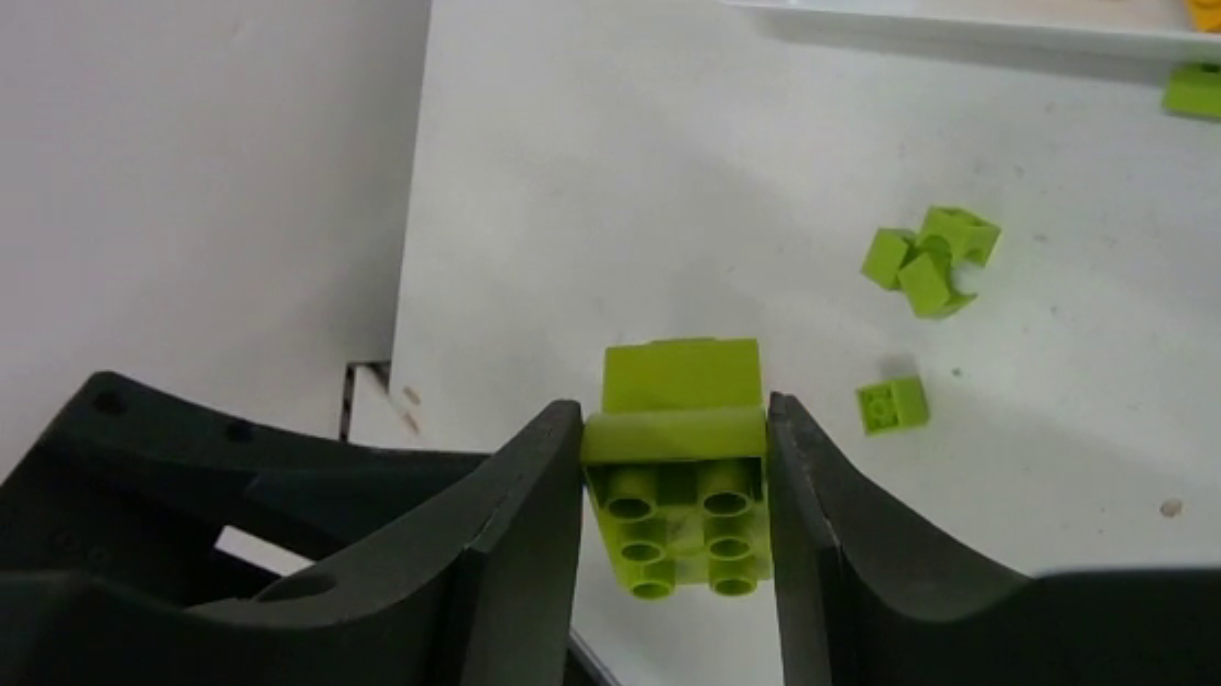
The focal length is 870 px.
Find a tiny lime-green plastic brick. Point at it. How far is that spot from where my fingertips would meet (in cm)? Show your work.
Where the fingertips would meet: at (677, 415), depth ≈ 14.9 cm
Tiny lime-green plastic brick: at (892, 405), depth ≈ 27.1 cm
Forward = object depth - fingertip depth = 27.1 - 14.9 = 12.2 cm
Right of the fingertips ≈ 6.3 cm
Down from the fingertips ≈ 1.3 cm
Total distance = sqrt(forward^2 + right^2 + down^2) = sqrt(12.2^2 + 6.3^2 + 1.3^2) = 13.8 cm
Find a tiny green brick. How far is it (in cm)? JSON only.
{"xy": [1204, 89], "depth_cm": 20.3}
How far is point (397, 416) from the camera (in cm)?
63.4
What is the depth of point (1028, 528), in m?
0.248
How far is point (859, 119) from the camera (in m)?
0.294
